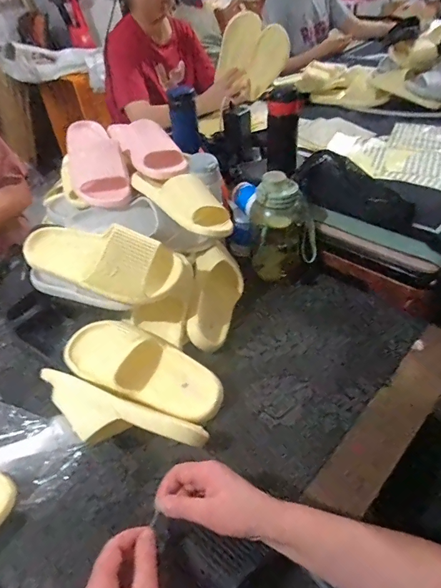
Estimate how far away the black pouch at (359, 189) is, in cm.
78.5
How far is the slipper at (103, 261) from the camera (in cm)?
60.3
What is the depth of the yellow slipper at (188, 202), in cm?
69.5
